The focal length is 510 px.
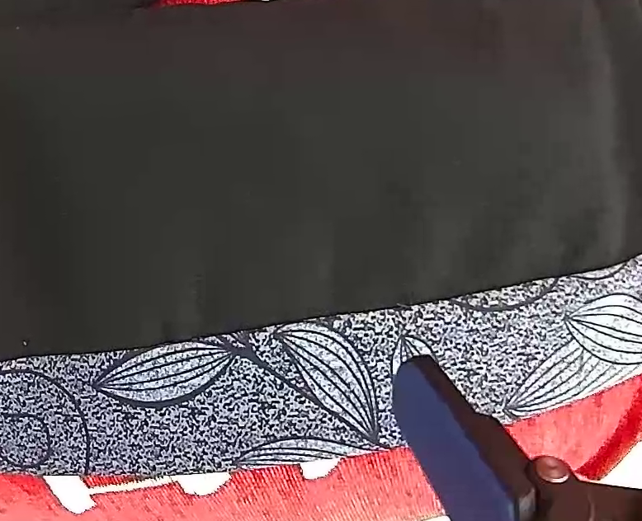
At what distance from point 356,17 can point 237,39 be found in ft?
0.139

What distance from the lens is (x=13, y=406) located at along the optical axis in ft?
0.498

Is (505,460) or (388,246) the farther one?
(388,246)

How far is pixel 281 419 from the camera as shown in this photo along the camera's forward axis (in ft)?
0.530

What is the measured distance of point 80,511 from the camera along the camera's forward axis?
17.9 cm

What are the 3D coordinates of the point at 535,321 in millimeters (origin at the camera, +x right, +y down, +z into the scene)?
(76, 22, 165)

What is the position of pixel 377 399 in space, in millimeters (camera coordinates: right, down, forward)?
(20, 45, 163)

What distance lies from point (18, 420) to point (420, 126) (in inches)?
6.80

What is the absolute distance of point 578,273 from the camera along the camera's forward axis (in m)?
0.167

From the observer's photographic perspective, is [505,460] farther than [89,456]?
No

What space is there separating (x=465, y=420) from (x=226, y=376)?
0.087 meters

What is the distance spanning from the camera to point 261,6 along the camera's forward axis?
15.7cm

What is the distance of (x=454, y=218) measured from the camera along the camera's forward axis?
0.162 meters

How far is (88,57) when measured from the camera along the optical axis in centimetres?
15.4

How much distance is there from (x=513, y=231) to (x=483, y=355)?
42 millimetres

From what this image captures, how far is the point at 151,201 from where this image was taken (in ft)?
0.505

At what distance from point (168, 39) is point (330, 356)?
0.388 feet

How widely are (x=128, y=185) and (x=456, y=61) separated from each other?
0.392 ft

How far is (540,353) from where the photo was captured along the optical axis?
0.552 ft

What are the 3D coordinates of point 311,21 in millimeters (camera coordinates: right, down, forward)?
(0, -80, 159)
